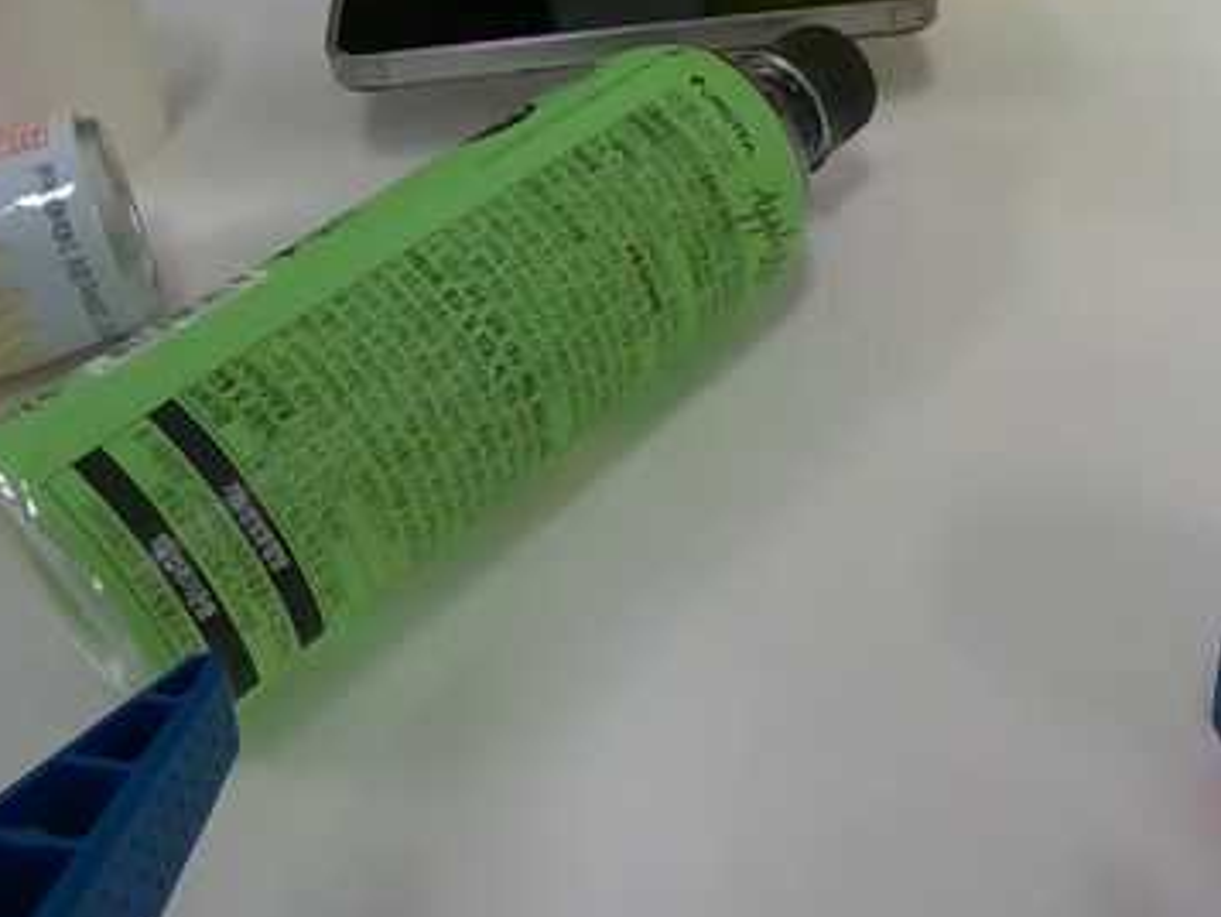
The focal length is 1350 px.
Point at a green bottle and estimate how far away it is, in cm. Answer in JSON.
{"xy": [254, 473], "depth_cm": 21.0}
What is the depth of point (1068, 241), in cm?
33.2
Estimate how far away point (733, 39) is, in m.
0.349
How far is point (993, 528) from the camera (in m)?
0.264
